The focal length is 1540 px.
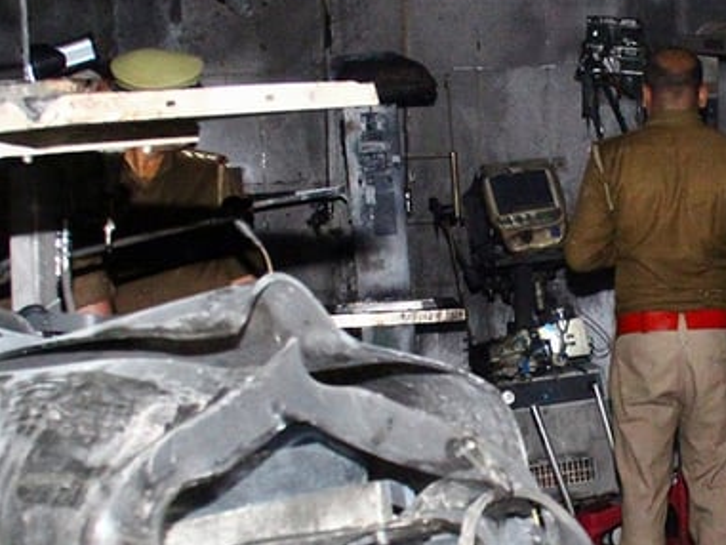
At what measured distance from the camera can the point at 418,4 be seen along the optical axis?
23.4 feet

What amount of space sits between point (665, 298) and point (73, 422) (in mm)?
2985

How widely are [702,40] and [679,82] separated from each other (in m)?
2.45

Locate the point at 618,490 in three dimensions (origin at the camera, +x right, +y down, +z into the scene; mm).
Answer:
(960, 821, 5743)

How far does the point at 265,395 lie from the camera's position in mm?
2229

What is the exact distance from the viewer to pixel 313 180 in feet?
23.3

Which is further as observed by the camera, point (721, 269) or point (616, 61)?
point (616, 61)

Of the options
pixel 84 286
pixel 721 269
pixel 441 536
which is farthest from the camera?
pixel 721 269

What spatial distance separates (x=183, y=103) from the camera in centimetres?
239

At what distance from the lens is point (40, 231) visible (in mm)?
3514

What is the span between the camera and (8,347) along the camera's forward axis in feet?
8.91

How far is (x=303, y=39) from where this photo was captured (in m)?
7.04

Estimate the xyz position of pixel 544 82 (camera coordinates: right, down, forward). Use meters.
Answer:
(0.86, -0.90, 7.29)

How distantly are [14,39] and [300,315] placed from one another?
4653 mm

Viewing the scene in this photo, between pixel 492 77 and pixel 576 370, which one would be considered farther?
pixel 492 77

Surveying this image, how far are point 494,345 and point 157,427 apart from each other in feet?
12.5

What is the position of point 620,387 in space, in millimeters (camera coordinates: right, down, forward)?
(851, 382, 5049)

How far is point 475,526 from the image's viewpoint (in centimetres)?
226

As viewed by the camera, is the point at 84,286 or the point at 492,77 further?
the point at 492,77

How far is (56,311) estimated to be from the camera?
136 inches

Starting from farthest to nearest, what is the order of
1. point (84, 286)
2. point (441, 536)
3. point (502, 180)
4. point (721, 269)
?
1. point (502, 180)
2. point (721, 269)
3. point (84, 286)
4. point (441, 536)

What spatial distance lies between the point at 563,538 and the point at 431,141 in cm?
479

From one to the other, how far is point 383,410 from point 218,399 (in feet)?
0.93
